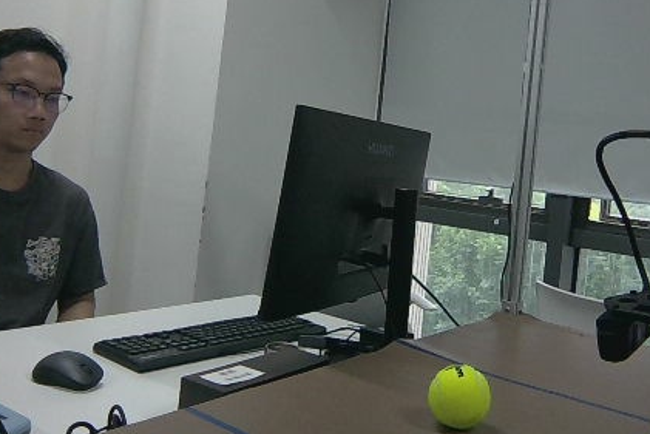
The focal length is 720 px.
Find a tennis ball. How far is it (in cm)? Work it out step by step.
Location: (460, 397)
Edge pixels: (459, 365), (459, 428)
Size in the image = 428 - 365 = 63 px
Physical size ≈ 6.4 cm
Distance = focal length × physical size / size in the image = 720 × 6.4 / 63 = 73.1 cm
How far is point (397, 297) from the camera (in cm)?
120.2
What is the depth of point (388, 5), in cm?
312.8
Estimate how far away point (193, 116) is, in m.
2.37
